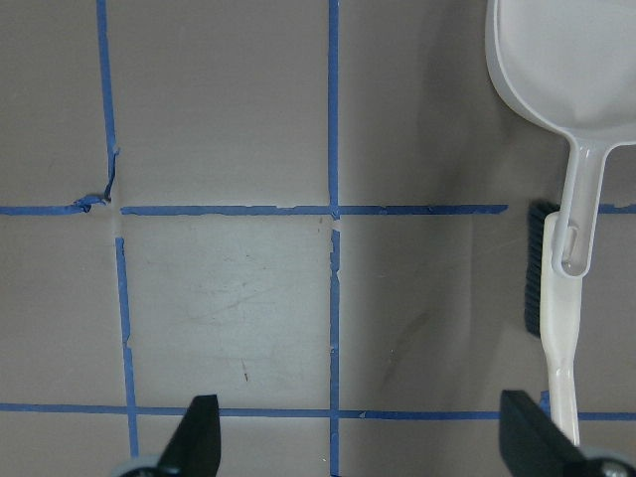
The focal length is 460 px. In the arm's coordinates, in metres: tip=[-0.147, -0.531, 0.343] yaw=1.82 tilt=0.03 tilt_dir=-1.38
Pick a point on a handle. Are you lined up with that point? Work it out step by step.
Handle: pixel (588, 154)
Where the gripper would land: (345, 257)
Error right in the image ~ 0.218 m
Error up in the image ~ 0.100 m
Image right, in the arm's axes = (cos(yaw), sin(yaw)) = (cos(1.82), sin(1.82)) = (-0.247, 0.969)
Image up, in the arm's axes = (-sin(yaw), cos(yaw)) = (-0.969, -0.247)
Move = error right * image right + error up * image up = 0.218 * (-0.247, 0.969) + 0.100 * (-0.969, -0.247) = (-0.151, 0.187) m
New position = tip + move = (-0.147, -0.531) + (-0.151, 0.187) = (-0.298, -0.344) m
Distance to move = sqrt((-0.151)**2 + 0.187**2) = 0.240 m
Lined up (within 0.02 m)? 0.240 >= 0.02, so no
